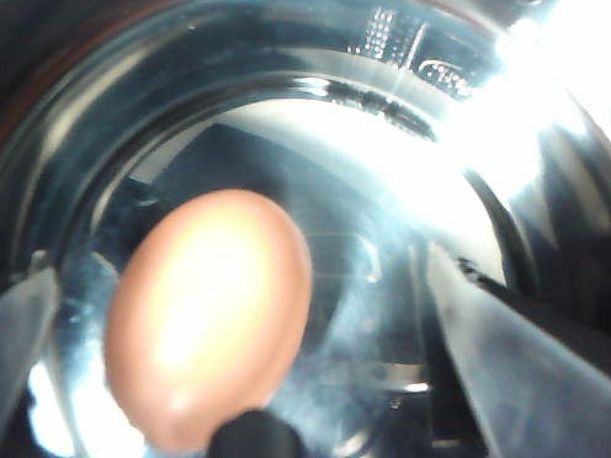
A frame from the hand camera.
Question: In the camera image, is the brown egg up or down from the shiny pot located at (212, 27)?
Answer: down

Question: which direction does the shiny pot located at (212, 27) have to move sideways to be centered in the pic?
Answer: right

Question: So if the arm pushes the gripper 0.48 inches forward, do the fingertips end up past the shiny pot located at (212, 27) or not?
Answer: no

